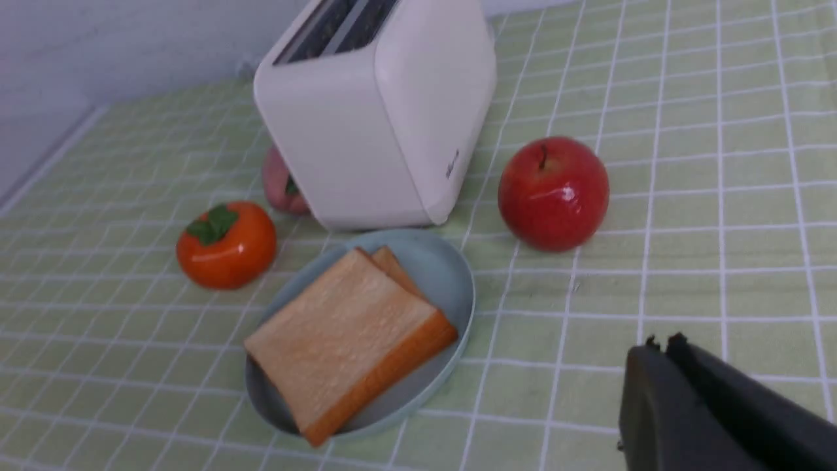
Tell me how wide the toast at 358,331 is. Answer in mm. Close to 119 mm.
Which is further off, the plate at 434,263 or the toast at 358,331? The plate is more distant.
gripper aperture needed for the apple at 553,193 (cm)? My estimate is 7.9 cm.
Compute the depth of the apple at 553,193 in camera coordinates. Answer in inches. The apple at 553,193 sits about 16.0 in away.
